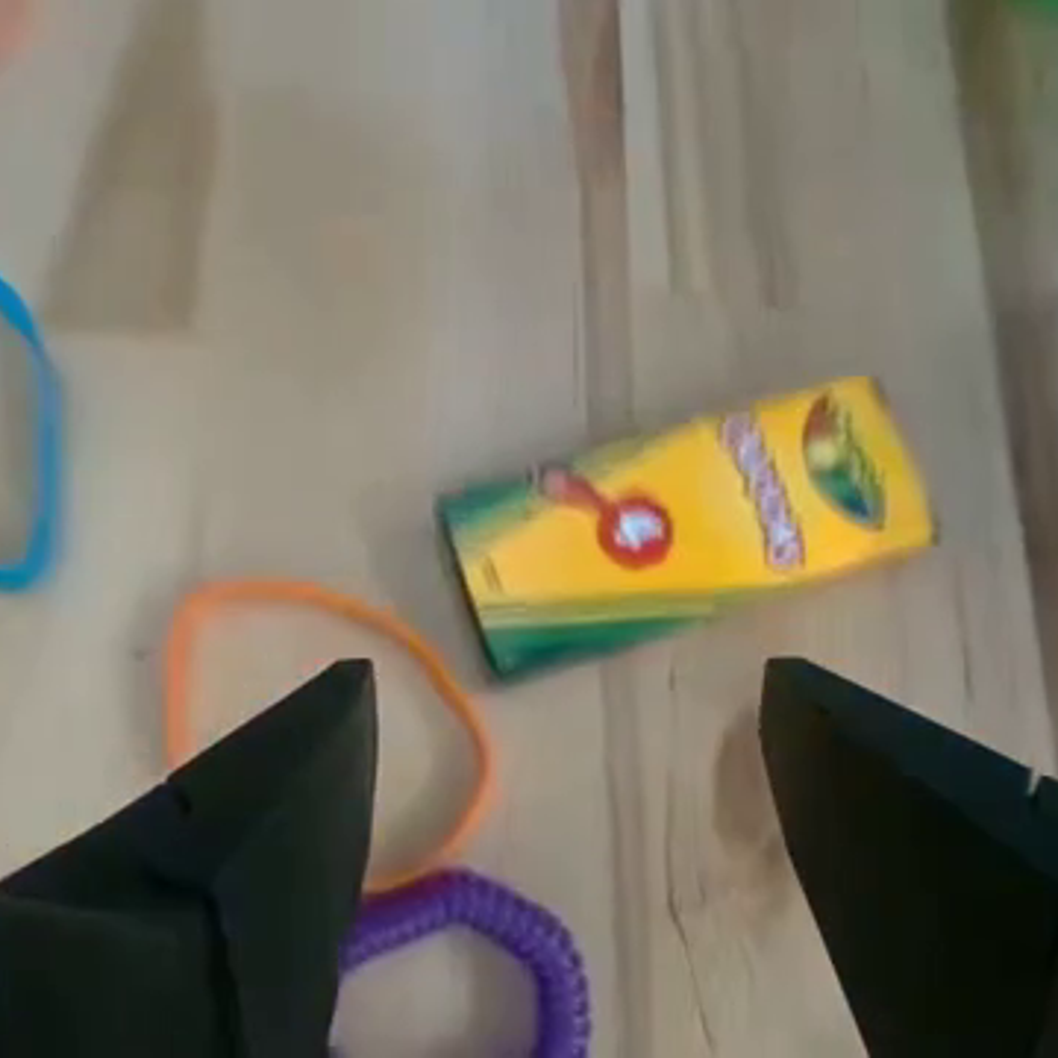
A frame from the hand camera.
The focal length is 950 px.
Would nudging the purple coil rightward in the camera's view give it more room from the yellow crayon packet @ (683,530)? no
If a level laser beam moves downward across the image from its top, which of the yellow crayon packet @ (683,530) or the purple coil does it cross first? the yellow crayon packet
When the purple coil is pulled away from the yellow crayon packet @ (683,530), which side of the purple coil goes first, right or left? left
